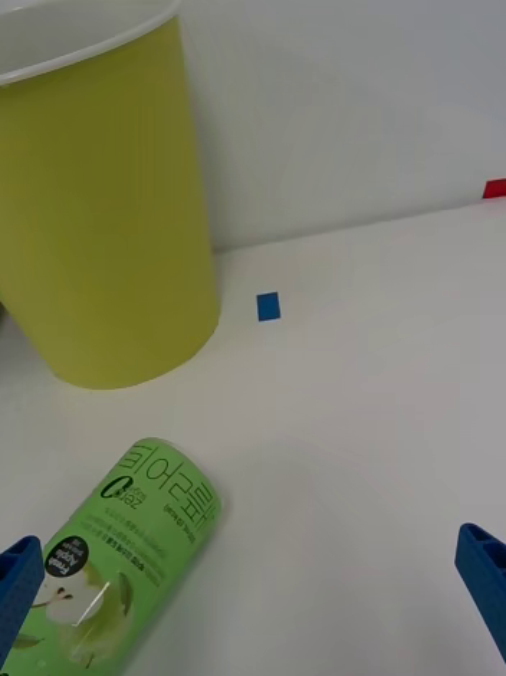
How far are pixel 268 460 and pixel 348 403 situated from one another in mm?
70

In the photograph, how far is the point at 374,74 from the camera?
47.6 cm

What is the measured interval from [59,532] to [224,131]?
36.0 cm

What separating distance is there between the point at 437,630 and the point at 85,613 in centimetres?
16.7

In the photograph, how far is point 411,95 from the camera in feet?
1.603

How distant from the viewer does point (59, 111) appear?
0.290m

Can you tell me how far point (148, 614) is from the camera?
26.9cm

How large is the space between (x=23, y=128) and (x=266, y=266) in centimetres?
27.9

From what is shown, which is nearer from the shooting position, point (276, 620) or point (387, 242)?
point (276, 620)

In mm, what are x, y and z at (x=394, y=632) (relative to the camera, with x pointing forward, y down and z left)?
(265, 144, -69)

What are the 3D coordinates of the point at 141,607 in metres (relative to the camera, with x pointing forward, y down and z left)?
(0.260, 0.129, 0.053)

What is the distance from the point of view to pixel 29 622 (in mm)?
234

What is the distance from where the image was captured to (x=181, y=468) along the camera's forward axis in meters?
0.292

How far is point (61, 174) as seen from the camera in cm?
31.1

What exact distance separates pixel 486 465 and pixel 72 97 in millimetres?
303

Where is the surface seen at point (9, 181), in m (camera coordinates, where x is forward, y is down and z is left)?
(0.306, -0.083, 0.130)

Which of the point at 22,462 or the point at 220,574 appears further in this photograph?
the point at 22,462

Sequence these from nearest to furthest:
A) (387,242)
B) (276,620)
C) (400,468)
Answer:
1. (276,620)
2. (400,468)
3. (387,242)

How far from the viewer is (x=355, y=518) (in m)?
0.317

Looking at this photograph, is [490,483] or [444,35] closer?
[490,483]

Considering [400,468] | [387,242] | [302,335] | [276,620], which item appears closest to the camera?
[276,620]

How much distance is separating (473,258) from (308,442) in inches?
9.44

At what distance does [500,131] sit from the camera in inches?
20.21
